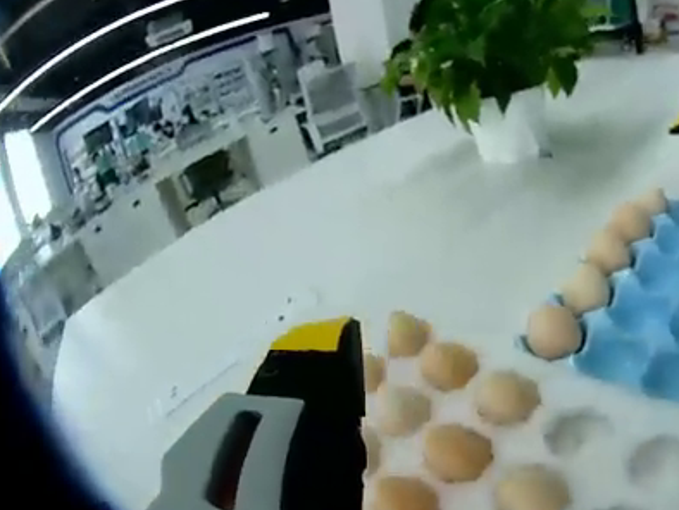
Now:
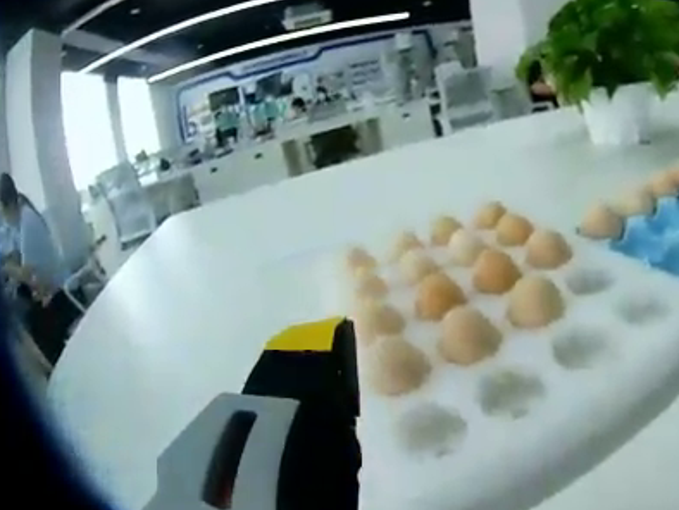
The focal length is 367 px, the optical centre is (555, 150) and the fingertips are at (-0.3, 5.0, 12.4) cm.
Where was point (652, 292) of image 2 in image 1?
[661, 433]
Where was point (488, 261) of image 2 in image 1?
[434, 437]
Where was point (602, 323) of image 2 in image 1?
[620, 495]
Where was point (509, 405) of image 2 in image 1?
out of view
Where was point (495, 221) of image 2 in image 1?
[415, 349]
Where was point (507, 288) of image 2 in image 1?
[479, 473]
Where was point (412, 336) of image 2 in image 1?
out of view
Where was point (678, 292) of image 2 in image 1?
out of view
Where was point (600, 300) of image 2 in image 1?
[605, 462]
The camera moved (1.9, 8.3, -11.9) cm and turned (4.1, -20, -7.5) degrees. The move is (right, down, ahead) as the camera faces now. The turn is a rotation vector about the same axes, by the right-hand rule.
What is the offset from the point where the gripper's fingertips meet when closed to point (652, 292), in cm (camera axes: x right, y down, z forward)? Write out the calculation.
Same point in image 1: (661, 433)
Lens distortion: too large to triangulate
Estimated depth ≈ 23.7 cm
Right of the camera ≈ 6.8 cm
Down from the camera ≈ 9.9 cm
From the fingertips = (right, down, depth) - fingertips = (6.8, 9.9, 23.7) - (-0.3, 5.0, 12.4) = (7.1, 4.9, 11.3) cm
Would closing now pinch that exact spot? no
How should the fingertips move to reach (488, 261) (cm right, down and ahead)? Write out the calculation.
Same point in image 1: (434, 437)
Lens distortion: too large to triangulate
Estimated depth ≈ 27.2 cm
Right of the camera ≈ -5.2 cm
Down from the camera ≈ 8.6 cm
From the fingertips = (right, down, depth) - fingertips = (-5.2, 8.6, 27.2) - (-0.3, 5.0, 12.4) = (-4.9, 3.6, 14.8) cm
Would closing now pinch that exact spot? no
